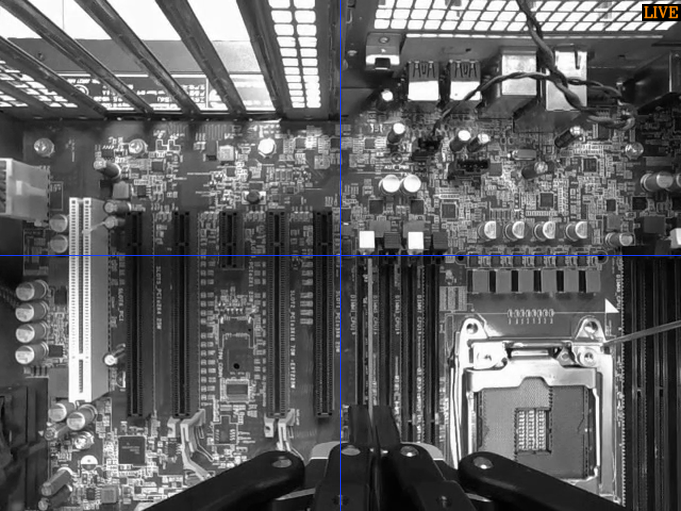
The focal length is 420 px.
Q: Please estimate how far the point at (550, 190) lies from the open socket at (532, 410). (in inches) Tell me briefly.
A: ~4.0 inches
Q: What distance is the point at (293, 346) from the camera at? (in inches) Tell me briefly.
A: The point at (293, 346) sits about 7.5 inches away.
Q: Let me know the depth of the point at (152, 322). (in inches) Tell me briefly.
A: Its depth is about 7.4 inches.
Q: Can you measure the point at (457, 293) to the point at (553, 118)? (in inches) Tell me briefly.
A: Straight line: 3.3 inches.
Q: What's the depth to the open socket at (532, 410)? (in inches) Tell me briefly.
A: Close to 7.5 inches.
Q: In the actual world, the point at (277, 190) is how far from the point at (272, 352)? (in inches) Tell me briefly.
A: I'd say 2.9 inches.
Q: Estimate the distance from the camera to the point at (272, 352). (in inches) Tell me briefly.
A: The camera is 7.2 inches from the point at (272, 352).
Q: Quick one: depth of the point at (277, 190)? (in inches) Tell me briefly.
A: Somewhere near 7.5 inches.
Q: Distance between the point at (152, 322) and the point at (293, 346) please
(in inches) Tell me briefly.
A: Estimated: 2.5 inches.
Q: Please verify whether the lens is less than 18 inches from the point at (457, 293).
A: Yes.
